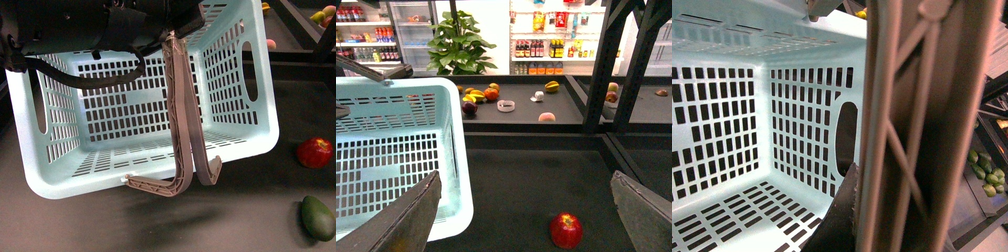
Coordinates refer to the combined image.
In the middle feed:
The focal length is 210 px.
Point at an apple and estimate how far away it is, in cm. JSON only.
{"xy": [566, 230], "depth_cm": 48.3}
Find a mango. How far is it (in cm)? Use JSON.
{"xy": [476, 95], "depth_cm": 126.1}
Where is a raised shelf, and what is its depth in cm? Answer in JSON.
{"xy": [520, 113], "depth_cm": 114.4}
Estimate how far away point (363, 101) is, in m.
0.39
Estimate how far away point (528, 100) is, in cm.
130.1
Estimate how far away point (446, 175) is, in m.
0.48
